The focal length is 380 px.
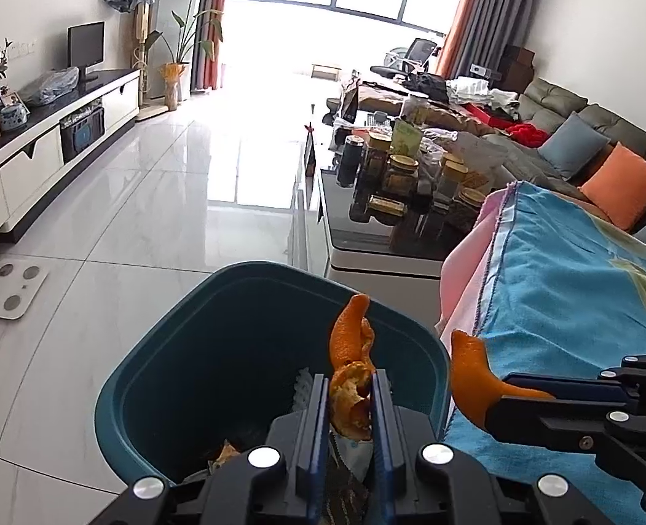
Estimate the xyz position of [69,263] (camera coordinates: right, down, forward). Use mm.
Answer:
(-937, -12, 1170)

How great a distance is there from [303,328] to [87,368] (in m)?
0.873

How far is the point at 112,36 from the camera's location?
2115 millimetres

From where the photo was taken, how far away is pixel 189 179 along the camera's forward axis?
1830 millimetres

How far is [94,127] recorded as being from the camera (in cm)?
172.2

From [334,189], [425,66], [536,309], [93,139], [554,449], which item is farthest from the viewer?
[425,66]

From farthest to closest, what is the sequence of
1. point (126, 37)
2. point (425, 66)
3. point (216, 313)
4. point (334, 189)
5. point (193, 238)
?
point (425, 66) > point (126, 37) > point (193, 238) > point (334, 189) > point (216, 313)

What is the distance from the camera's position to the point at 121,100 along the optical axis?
80.54 inches

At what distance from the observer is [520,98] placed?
2588mm

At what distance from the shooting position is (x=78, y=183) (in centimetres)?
163.7

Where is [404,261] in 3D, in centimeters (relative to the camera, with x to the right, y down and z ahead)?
(18.9, -0.3, 86.4)

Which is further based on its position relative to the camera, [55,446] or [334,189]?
[334,189]

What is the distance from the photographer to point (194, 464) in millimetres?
262

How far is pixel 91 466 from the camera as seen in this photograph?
2.125ft

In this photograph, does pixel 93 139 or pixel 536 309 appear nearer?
pixel 536 309

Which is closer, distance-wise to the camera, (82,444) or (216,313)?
(216,313)

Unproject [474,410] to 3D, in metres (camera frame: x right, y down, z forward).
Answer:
(0.057, 0.056, 0.127)

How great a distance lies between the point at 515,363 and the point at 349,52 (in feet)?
16.179

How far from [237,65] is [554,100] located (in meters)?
3.667

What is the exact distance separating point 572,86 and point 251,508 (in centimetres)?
341.8

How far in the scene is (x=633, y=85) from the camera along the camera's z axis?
5.629ft

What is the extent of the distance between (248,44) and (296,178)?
10.233ft

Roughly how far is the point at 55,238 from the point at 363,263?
1271mm
